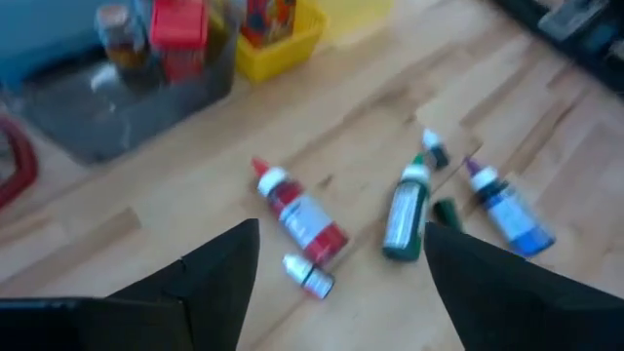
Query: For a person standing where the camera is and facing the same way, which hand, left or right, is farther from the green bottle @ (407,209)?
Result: left
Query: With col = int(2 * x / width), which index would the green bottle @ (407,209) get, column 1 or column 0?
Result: column 1
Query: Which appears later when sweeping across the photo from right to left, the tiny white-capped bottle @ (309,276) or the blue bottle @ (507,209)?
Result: the tiny white-capped bottle
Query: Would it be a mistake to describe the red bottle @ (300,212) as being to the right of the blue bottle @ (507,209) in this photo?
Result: yes
